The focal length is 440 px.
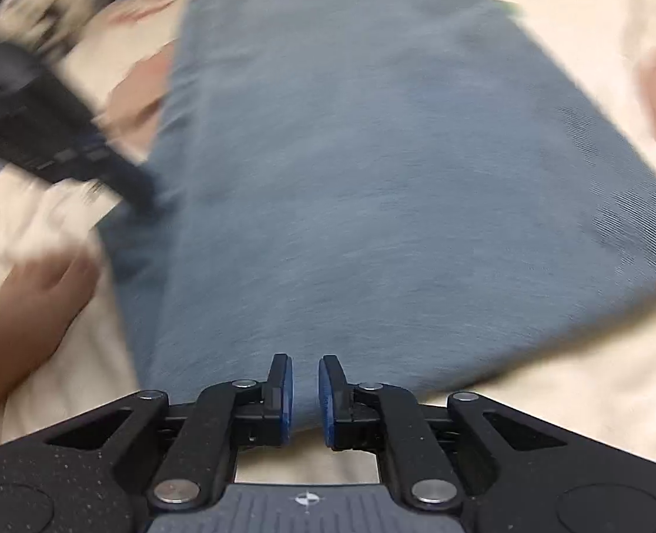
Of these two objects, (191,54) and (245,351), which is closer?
(245,351)

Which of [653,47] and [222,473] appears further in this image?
[653,47]

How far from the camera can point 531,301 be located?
18.4cm

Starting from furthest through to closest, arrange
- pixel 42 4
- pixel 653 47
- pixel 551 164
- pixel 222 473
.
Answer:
pixel 42 4, pixel 653 47, pixel 551 164, pixel 222 473

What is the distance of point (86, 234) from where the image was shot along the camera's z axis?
298 mm

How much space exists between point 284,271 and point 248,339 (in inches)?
1.56

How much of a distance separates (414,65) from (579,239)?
0.172m

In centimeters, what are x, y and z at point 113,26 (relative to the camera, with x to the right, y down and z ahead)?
(-31.3, -35.2, 51.6)

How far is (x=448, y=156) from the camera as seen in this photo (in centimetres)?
23.9

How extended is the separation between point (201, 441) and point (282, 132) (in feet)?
0.780

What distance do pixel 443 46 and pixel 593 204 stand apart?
0.169 m

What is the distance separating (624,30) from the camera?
0.914 feet

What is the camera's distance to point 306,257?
0.733 ft

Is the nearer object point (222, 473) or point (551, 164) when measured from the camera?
point (222, 473)

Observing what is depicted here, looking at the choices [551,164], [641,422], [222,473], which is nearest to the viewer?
[222,473]

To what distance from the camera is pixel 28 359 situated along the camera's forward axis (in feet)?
0.804

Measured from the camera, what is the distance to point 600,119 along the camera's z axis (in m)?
0.212

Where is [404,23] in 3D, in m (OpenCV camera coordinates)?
(0.063, -0.196, 0.311)

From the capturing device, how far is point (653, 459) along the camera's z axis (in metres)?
0.140

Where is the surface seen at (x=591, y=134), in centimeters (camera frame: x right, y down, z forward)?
(15.3, -7.5, 21.2)

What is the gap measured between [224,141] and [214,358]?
15.1 centimetres

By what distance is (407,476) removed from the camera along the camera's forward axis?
0.062 meters

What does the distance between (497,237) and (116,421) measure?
18.6cm
